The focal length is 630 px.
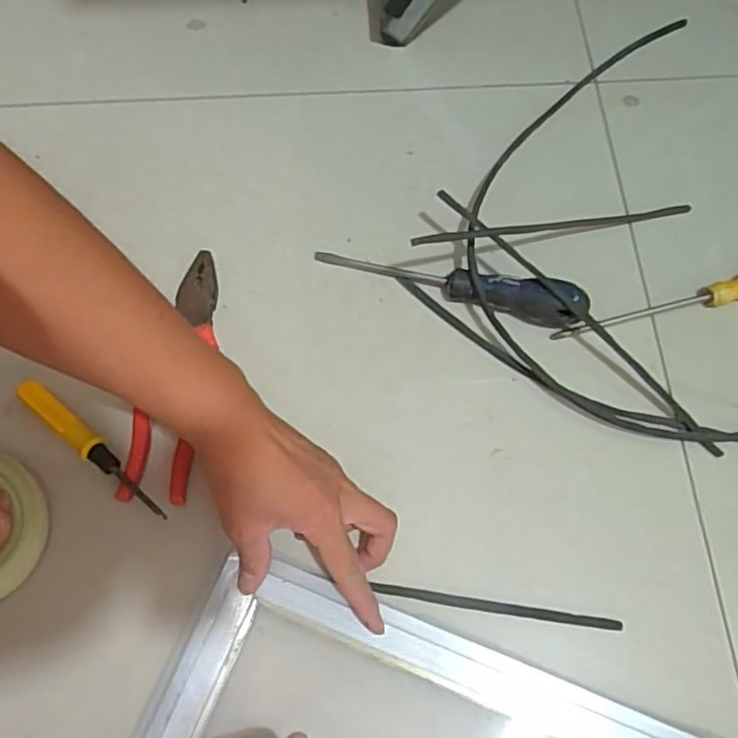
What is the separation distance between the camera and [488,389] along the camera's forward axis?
459mm

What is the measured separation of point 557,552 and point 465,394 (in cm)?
12.5

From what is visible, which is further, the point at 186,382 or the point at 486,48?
the point at 486,48

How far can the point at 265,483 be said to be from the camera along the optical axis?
1.146 feet

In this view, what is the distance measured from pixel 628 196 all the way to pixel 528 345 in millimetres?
160

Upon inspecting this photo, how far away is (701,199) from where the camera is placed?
1.698 ft

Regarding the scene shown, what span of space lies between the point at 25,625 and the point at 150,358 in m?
0.23

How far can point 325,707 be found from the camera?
0.38 m

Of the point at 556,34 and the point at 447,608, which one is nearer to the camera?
the point at 447,608

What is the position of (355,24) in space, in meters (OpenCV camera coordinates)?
(-0.013, -0.331, 0.600)

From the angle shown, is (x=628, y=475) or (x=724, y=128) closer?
(x=628, y=475)

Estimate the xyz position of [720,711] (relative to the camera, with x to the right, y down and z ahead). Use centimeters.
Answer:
(21.2, 20.6, 37.6)

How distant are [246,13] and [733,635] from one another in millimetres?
664

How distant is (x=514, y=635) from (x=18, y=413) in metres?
0.38

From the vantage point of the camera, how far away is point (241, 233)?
1.689 ft

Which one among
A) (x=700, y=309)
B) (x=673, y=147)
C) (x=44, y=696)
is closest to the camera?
(x=44, y=696)

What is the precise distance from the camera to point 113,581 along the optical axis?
0.42m

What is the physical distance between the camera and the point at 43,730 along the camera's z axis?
1.245 ft

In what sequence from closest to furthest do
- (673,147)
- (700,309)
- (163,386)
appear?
1. (163,386)
2. (700,309)
3. (673,147)

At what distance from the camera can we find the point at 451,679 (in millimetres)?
385

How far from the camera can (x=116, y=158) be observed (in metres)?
0.55

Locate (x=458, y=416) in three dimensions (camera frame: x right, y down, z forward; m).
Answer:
(0.064, 0.034, 0.452)

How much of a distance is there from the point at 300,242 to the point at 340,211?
0.04m
